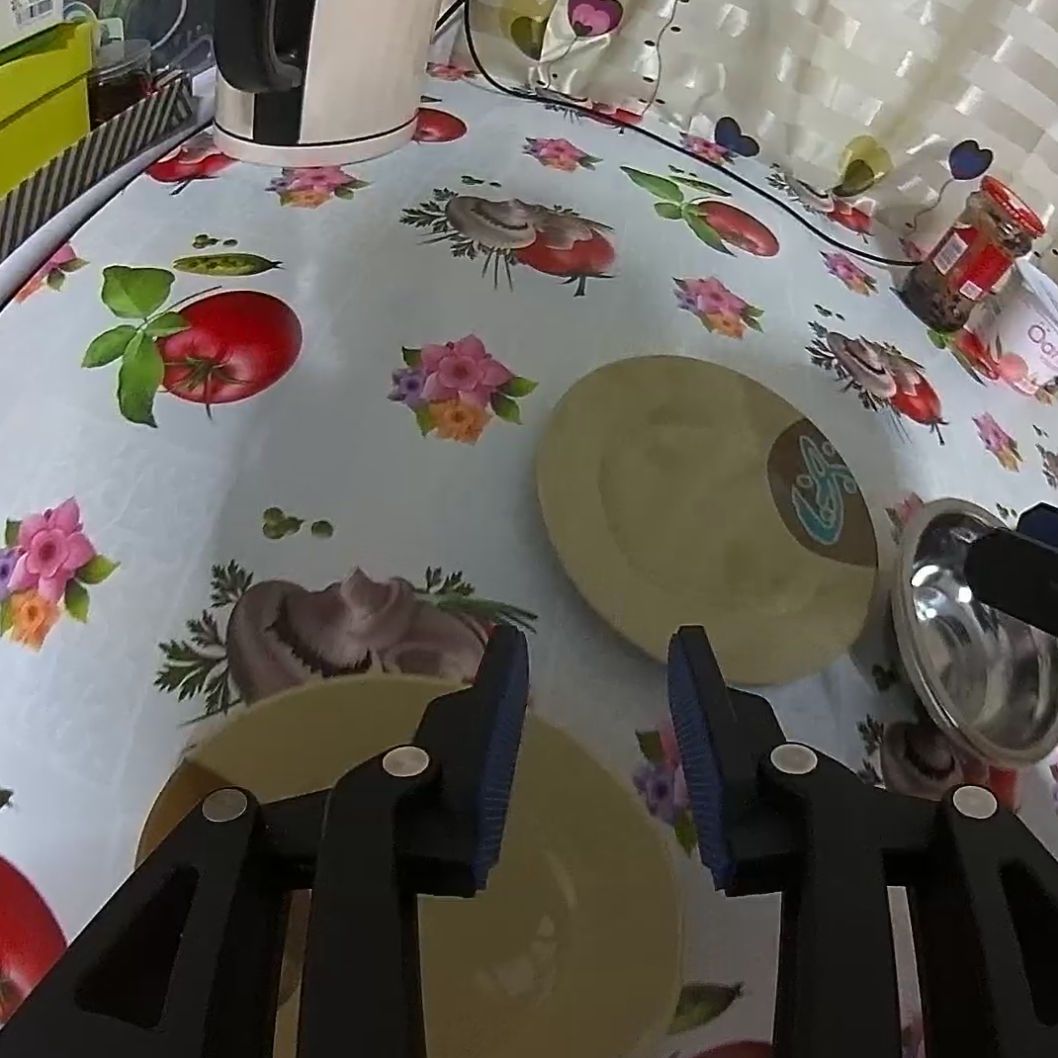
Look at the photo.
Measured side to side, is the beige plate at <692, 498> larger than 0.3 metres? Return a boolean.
false
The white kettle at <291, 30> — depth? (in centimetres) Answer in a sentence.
The estimated depth of the white kettle at <291, 30> from the camera is 22 centimetres.
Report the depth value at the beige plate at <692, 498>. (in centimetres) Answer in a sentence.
Relative to the camera, the beige plate at <692, 498> sits at a depth of 25 centimetres.
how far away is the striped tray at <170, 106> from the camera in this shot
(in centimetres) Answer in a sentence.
In this image, the depth of the striped tray at <170, 106> is roughly 28 centimetres.
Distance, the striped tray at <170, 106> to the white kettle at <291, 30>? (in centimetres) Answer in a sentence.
The segment joining the striped tray at <170, 106> and the white kettle at <291, 30> has a length of 14 centimetres.
